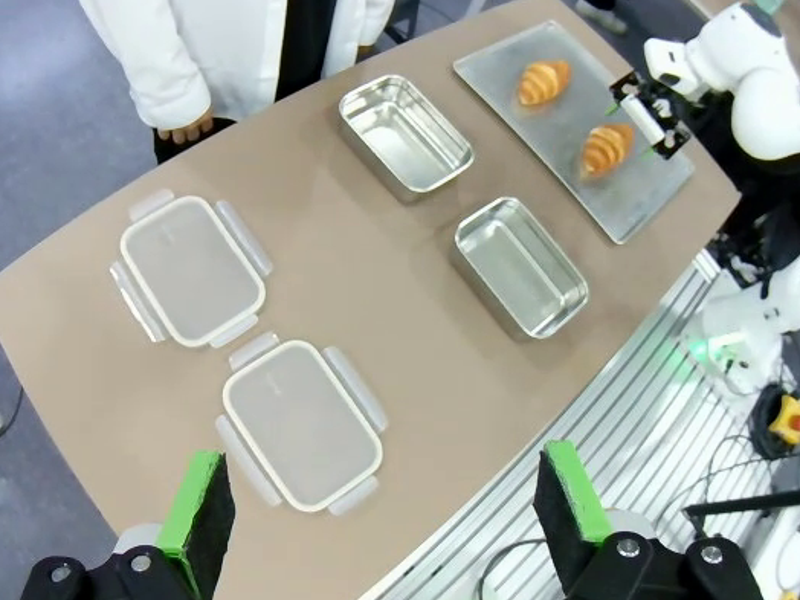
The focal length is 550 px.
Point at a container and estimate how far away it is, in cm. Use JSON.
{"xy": [412, 150], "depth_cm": 79.7}
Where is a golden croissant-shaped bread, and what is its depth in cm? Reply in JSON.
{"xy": [545, 78], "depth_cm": 85.8}
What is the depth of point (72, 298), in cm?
62.2
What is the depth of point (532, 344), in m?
0.739
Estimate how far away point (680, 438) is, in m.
0.906
